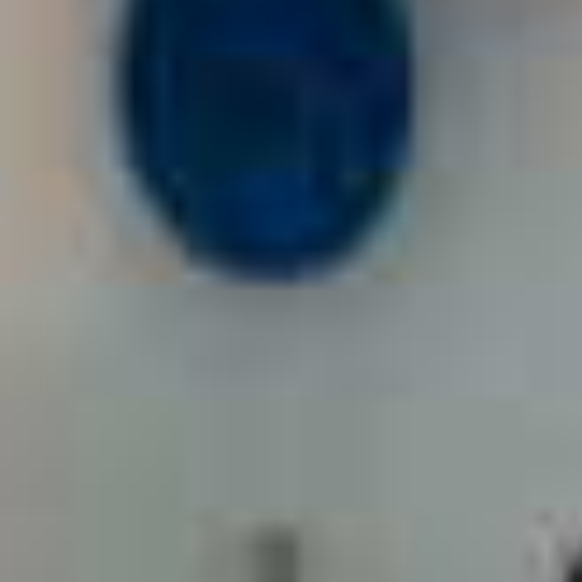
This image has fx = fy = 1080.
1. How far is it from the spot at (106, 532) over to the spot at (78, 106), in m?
0.133 m
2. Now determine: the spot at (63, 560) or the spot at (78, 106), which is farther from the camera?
the spot at (63, 560)
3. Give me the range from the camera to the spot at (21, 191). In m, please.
0.282 m
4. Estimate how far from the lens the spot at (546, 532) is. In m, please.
0.327 m
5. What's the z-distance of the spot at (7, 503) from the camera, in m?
0.320 m
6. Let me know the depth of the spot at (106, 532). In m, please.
0.326 m
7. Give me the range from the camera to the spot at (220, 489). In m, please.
0.322 m
